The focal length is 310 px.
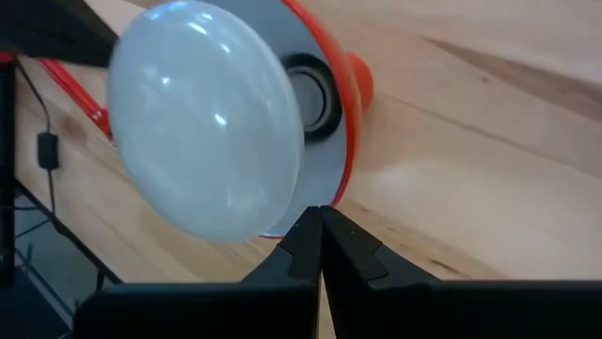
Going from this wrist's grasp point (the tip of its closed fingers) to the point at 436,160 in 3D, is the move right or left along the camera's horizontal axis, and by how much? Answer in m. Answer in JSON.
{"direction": "right", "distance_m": 0.090}

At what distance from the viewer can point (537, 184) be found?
0.647ft

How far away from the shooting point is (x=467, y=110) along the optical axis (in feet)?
0.690

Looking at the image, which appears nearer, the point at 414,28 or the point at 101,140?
the point at 414,28

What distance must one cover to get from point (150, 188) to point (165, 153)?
1.8cm

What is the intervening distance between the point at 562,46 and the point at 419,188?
0.401 feet

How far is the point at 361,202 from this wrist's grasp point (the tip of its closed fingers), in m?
0.155

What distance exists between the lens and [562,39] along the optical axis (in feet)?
0.593

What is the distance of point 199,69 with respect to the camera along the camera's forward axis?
0.106 m

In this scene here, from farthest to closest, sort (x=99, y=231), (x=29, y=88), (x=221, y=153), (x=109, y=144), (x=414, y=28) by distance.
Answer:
(x=29, y=88)
(x=99, y=231)
(x=109, y=144)
(x=414, y=28)
(x=221, y=153)

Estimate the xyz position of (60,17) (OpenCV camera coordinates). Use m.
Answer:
(-0.096, -0.060, 0.120)

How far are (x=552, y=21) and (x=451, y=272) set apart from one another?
0.179m

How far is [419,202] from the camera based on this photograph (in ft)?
0.772

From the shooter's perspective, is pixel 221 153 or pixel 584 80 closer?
pixel 221 153

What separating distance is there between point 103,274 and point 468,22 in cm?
58.8

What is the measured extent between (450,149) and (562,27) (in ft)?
0.306

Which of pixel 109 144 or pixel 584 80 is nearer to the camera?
pixel 584 80

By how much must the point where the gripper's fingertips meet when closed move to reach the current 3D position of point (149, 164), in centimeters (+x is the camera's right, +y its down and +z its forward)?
(-7.2, -2.1, 1.4)

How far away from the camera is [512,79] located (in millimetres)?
196

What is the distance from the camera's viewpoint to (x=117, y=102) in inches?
4.70

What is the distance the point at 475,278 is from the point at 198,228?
0.206 metres

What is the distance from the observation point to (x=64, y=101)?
18.82 inches

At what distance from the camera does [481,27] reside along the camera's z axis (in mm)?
200

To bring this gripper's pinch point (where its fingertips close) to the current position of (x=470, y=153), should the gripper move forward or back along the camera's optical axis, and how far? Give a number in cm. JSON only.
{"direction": "forward", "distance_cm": 10.4}

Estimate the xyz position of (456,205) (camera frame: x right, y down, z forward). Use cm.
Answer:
(11.4, 2.7, 22.3)

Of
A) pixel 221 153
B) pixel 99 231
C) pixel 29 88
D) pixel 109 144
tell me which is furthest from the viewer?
pixel 29 88

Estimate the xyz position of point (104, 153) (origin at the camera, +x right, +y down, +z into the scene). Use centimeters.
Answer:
(-28.5, -2.3, 44.2)
